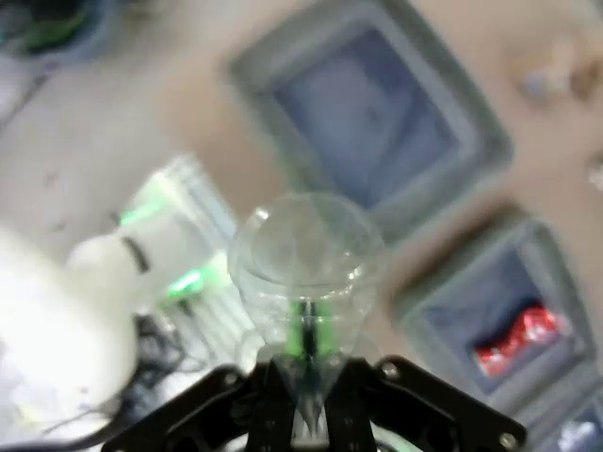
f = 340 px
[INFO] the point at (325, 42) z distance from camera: 39.5 centimetres
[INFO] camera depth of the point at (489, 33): 36.7 centimetres
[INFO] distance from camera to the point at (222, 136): 43.9 centimetres
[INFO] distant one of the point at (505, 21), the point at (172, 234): The point at (172, 234)
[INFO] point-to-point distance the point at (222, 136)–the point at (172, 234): 19.3 centimetres
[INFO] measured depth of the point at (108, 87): 111.8 centimetres
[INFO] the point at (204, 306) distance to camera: 62.8 centimetres
